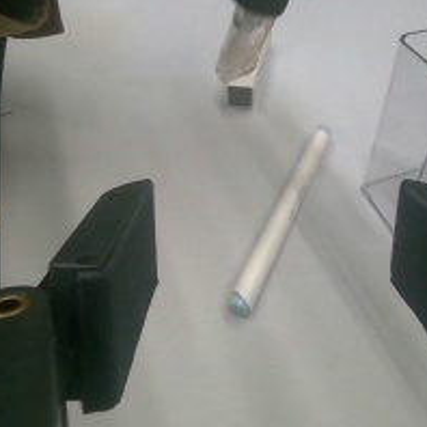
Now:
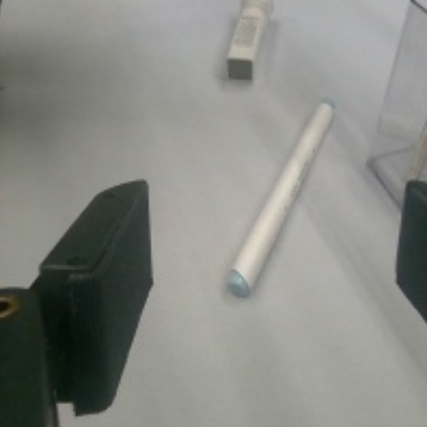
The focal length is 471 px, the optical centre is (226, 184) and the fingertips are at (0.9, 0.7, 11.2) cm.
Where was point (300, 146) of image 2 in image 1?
[297, 171]
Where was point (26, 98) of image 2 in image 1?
[33, 118]
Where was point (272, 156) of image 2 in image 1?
[271, 180]
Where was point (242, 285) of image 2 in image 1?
[243, 306]
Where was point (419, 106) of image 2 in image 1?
[409, 137]
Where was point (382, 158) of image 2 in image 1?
[376, 183]
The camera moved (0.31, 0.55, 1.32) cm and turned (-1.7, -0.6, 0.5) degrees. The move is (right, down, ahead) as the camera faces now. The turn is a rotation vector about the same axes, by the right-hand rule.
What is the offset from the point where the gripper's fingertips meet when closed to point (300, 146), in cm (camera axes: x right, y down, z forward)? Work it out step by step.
Same point in image 1: (297, 171)
Lens distortion: small, but the parallax is too slight for a reliable depth
Depth by eye ≈ 27.3 cm
Right of the camera = (x − centre x) × depth ÷ focal length = (300 − 226) × 27.3 ÷ 471 = 4.3 cm
Down from the camera = (y − centre y) × depth ÷ focal length = (146 − 184) × 27.3 ÷ 471 = -2.2 cm
From the fingertips = (right, down, depth) − fingertips = (4.3, -2.2, 27.3) − (0.9, 0.7, 11.2) = (3.4, -2.9, 16.1) cm
Is that point where the fingertips would close? no
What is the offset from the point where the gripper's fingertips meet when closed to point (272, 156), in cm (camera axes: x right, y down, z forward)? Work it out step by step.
Same point in image 1: (271, 180)
Lens distortion: small, but the parallax is too slight for a reliable depth
Depth by eye ≈ 28.2 cm
Right of the camera = (x − centre x) × depth ÷ focal length = (272 − 226) × 28.2 ÷ 471 = 2.8 cm
Down from the camera = (y − centre y) × depth ÷ focal length = (156 − 184) × 28.2 ÷ 471 = -1.7 cm
From the fingertips = (right, down, depth) − fingertips = (2.8, -1.7, 28.2) − (0.9, 0.7, 11.2) = (1.9, -2.4, 17.0) cm
Is that point where the fingertips would close? no
